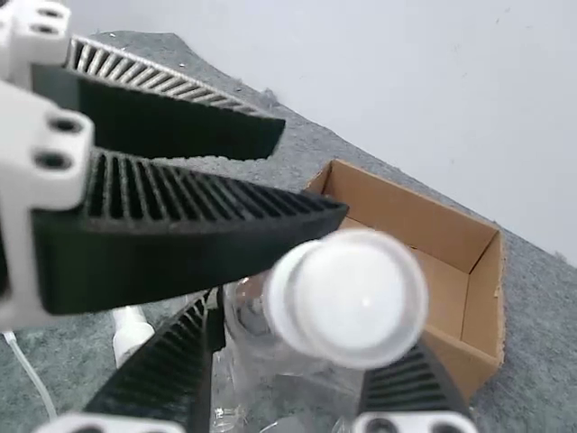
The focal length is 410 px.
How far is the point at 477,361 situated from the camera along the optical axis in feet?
0.93

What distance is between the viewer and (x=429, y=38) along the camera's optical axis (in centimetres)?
51.1

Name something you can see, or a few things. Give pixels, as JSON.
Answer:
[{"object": "clear bottle", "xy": [252, 347]}]

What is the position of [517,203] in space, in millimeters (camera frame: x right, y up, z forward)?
(278, 18, 516)

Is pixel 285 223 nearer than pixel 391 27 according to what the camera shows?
Yes

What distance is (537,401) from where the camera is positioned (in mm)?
335

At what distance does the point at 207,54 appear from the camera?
749 millimetres

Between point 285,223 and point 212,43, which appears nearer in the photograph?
point 285,223

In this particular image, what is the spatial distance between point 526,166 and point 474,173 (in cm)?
6.2

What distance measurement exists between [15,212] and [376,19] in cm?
56.8

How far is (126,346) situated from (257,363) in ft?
0.47

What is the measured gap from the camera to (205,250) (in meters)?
0.08

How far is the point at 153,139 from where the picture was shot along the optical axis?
115 mm

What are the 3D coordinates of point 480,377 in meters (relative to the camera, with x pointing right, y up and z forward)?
(0.130, -0.114, 0.290)

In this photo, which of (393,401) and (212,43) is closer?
(393,401)

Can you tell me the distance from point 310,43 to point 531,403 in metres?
0.54

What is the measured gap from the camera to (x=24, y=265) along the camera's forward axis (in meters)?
0.07

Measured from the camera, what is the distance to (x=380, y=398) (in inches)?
3.45
